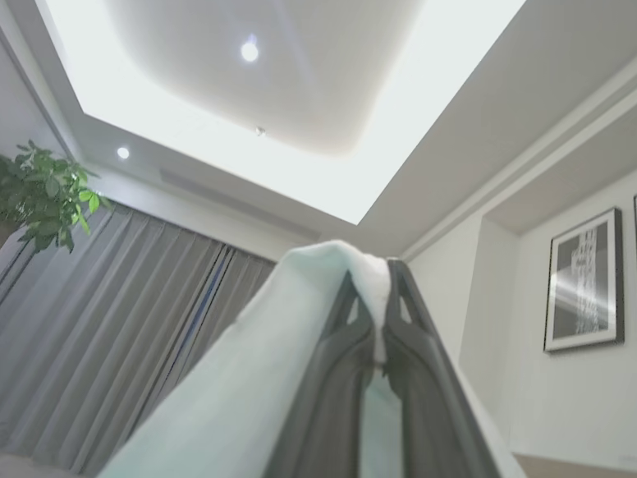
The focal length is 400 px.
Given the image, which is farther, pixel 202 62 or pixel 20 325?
pixel 20 325

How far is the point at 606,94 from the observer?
155.0cm

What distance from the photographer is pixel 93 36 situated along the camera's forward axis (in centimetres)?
262.4

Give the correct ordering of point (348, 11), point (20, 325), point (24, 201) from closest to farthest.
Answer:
1. point (348, 11)
2. point (24, 201)
3. point (20, 325)

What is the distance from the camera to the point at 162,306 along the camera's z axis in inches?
142.53

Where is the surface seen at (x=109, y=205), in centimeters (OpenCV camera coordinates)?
(-166.9, -27.0, 347.3)

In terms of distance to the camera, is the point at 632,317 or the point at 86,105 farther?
the point at 86,105

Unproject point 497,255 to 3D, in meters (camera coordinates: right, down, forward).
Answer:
(1.045, 0.098, 2.233)

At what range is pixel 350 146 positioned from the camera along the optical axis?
2.753 meters

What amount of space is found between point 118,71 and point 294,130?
49.21 inches

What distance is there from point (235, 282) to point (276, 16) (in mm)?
2381

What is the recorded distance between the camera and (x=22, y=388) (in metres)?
3.194

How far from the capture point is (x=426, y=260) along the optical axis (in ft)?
9.846

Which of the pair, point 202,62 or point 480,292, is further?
point 202,62

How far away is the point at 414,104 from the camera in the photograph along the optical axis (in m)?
2.223

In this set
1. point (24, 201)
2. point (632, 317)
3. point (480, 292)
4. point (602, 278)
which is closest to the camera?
point (632, 317)

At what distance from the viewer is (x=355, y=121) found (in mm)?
2536

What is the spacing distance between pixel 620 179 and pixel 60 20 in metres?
3.191

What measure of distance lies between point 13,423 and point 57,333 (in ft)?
2.204

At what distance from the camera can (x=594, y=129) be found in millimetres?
1588

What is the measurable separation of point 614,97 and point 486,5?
66.6 centimetres

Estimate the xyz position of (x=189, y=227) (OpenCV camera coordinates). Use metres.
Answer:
(-1.159, -0.102, 3.844)

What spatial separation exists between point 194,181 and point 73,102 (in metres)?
1.017
